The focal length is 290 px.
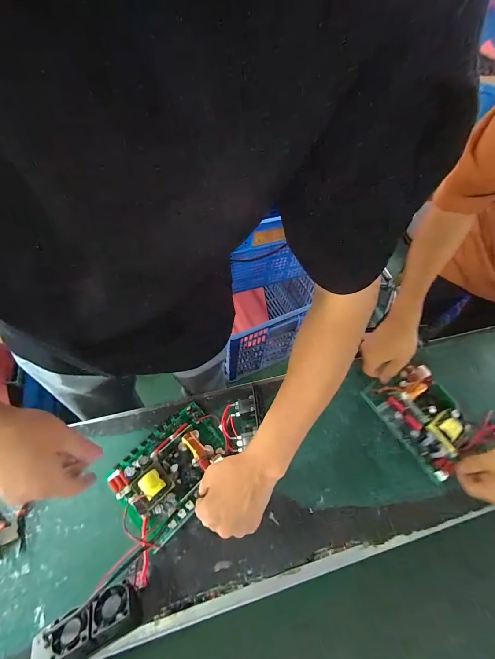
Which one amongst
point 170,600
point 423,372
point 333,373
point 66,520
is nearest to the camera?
point 333,373

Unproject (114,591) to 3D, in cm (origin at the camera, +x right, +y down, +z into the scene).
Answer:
(-15.4, 30.2, 33.5)

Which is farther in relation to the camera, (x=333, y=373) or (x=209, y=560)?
(x=209, y=560)

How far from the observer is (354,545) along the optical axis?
400 millimetres

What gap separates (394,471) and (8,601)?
531 millimetres

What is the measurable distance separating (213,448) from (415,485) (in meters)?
0.300

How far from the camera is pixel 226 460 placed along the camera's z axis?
14.35 inches

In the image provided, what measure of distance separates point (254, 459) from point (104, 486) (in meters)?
0.248

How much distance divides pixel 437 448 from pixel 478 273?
0.444 meters

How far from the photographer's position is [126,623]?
12.71 inches

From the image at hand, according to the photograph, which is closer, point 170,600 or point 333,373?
point 333,373

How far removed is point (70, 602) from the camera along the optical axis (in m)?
0.360

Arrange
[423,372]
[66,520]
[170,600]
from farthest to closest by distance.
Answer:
1. [423,372]
2. [66,520]
3. [170,600]

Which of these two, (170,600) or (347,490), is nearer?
(170,600)

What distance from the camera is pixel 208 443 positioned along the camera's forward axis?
0.463 m

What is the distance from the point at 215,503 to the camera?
0.346 metres

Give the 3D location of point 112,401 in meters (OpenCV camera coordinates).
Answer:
(-0.270, 0.144, 0.580)

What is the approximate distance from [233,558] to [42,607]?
0.775 feet

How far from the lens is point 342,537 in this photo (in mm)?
405

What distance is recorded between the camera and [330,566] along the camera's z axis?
39.0cm

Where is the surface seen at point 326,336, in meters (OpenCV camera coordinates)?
(0.083, 0.008, 0.305)

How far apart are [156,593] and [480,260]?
2.710 ft

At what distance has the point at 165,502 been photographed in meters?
0.398
